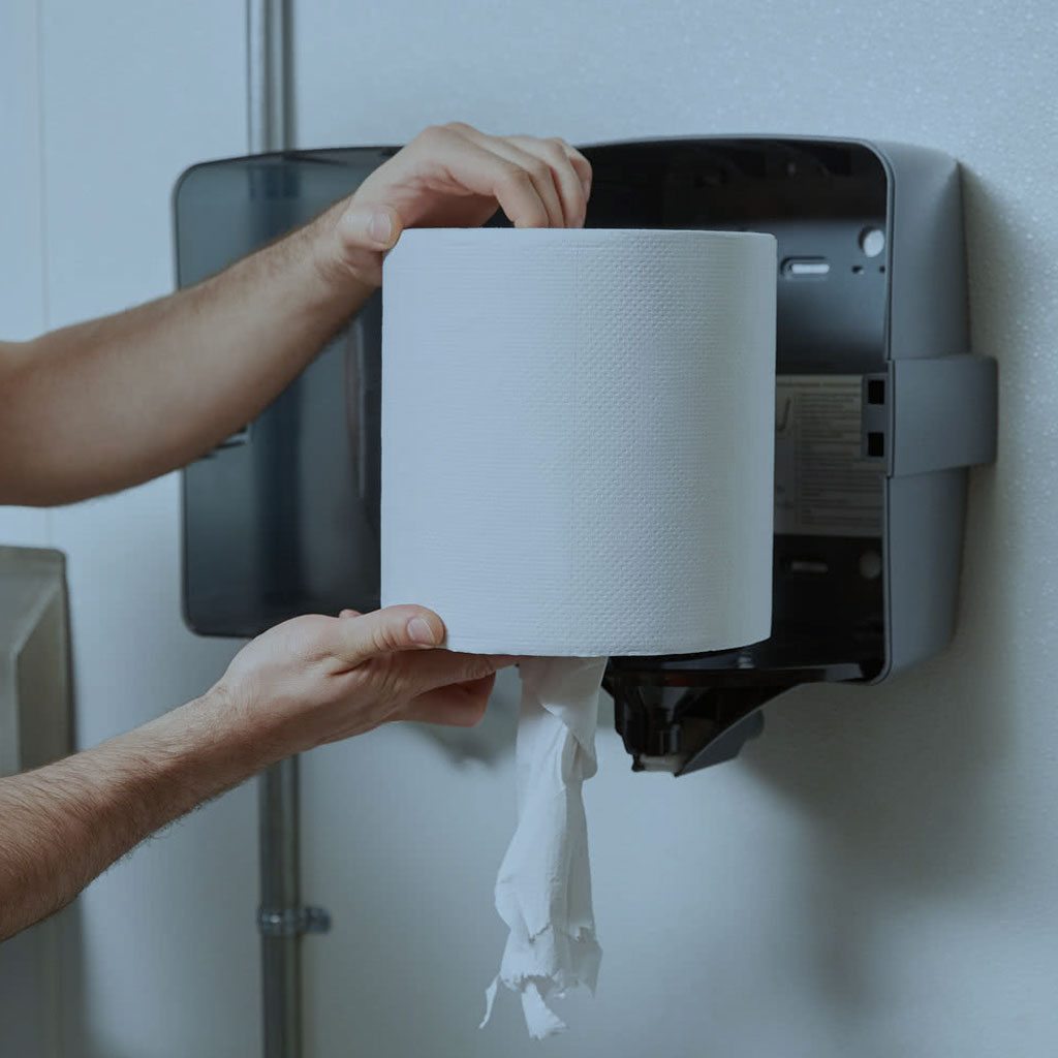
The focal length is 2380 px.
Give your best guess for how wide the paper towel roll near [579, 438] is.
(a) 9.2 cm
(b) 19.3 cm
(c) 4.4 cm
(b)
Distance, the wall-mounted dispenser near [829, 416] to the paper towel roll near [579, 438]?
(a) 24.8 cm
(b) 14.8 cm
(a)
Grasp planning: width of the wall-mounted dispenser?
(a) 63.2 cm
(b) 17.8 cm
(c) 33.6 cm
(c)
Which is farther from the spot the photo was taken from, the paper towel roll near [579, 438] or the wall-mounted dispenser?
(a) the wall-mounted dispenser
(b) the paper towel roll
(a)
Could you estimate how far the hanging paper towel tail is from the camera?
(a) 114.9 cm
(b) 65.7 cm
(a)
